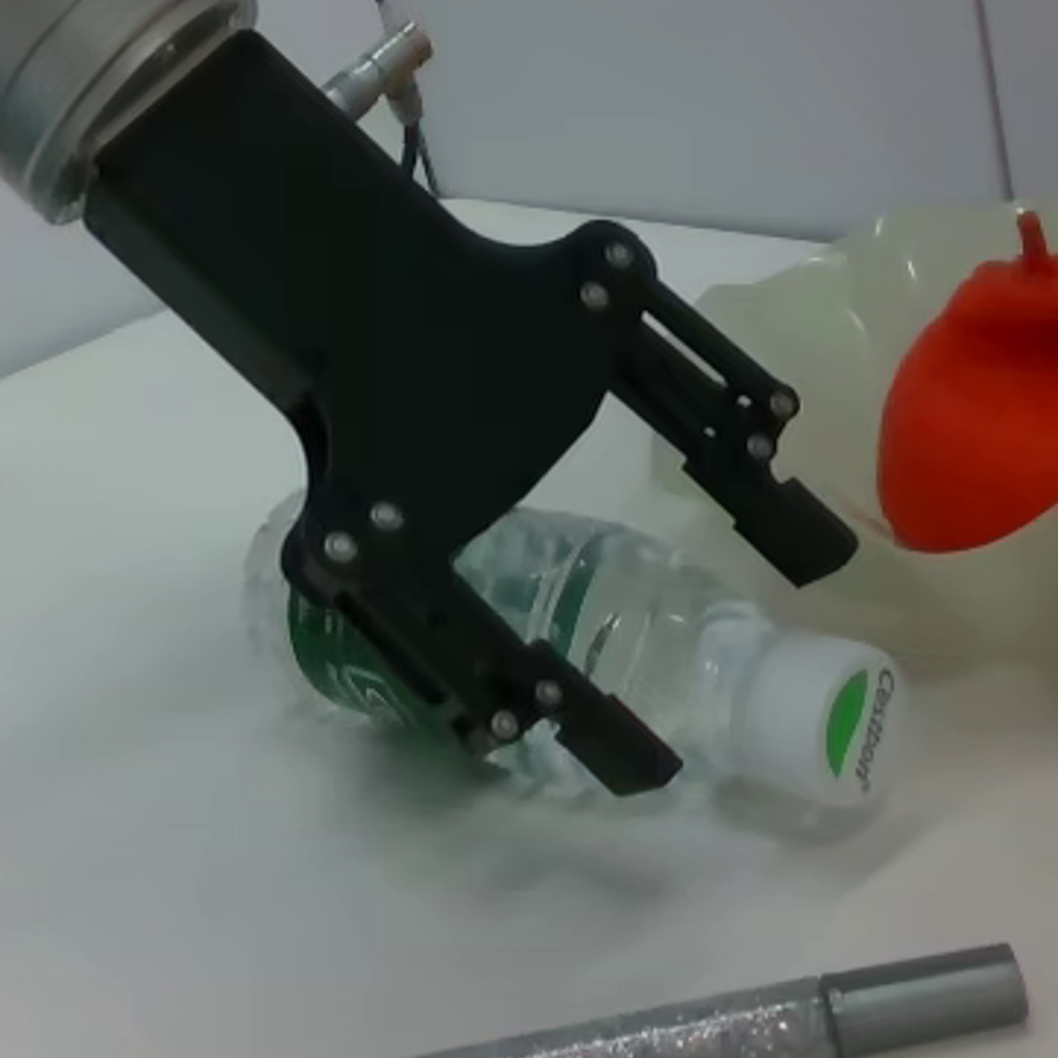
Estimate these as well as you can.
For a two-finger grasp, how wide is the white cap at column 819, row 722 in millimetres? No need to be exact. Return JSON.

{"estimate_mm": 30}

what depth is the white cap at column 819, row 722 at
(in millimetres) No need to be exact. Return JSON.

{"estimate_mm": 339}

